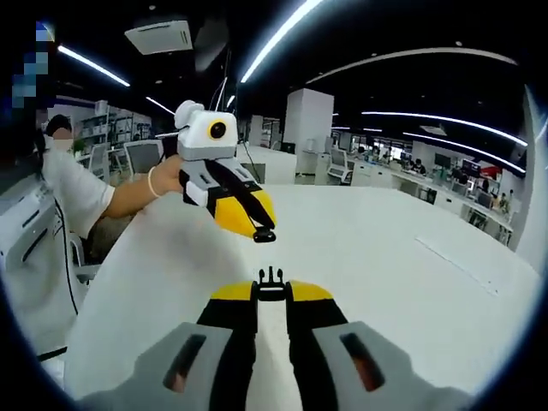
Any table in view? Write 1 for yes and 0 for no.
=> 1
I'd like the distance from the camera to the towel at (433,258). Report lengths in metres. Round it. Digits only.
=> can't see any towel
